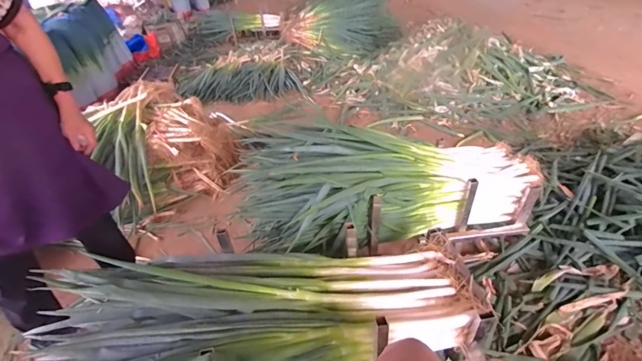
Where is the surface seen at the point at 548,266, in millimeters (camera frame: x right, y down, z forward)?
(770, 293, 1126)

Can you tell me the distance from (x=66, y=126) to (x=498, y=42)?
90.90 inches

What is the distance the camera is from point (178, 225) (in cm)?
144.2

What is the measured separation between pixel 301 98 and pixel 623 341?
6.705 ft

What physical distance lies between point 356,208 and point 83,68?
227.1 cm

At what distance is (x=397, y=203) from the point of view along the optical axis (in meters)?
1.00

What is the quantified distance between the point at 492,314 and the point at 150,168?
1.47 metres

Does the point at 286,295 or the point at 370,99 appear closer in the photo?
the point at 286,295

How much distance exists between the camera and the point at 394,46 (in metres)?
2.55

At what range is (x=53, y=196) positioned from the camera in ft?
2.67

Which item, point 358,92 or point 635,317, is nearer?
point 635,317

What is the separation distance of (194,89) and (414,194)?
2102 mm

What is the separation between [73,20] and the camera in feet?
7.25

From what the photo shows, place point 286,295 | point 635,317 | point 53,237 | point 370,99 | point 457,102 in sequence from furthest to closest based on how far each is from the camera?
point 370,99, point 457,102, point 635,317, point 53,237, point 286,295

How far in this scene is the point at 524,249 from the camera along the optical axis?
1200 millimetres

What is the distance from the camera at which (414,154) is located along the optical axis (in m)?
1.04

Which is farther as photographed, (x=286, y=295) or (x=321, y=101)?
(x=321, y=101)

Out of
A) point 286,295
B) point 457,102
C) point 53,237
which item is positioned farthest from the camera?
point 457,102

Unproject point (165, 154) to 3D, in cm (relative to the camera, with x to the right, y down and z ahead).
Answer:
(-73.6, -12.4, 156.9)

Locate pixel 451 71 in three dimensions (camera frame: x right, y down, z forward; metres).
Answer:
(0.843, -0.707, 2.148)

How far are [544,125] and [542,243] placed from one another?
2.933 ft

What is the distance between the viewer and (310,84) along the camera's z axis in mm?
2577

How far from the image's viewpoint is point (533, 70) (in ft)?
6.90
